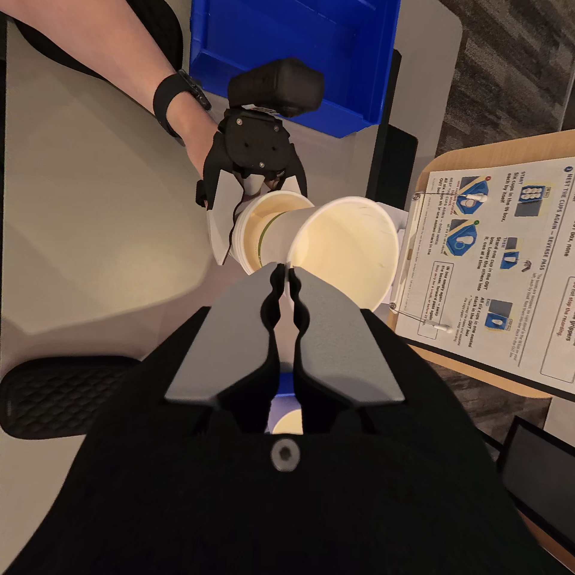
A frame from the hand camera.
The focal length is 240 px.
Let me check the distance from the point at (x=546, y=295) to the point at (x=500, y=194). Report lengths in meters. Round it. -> around 0.15 m
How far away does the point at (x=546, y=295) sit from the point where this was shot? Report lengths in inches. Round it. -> around 12 in
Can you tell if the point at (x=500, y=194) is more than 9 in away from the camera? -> yes
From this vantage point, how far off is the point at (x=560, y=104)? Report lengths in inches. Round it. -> around 78 in
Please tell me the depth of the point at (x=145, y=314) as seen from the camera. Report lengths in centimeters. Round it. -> around 41 cm
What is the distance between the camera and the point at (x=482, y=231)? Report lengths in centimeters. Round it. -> around 35 cm
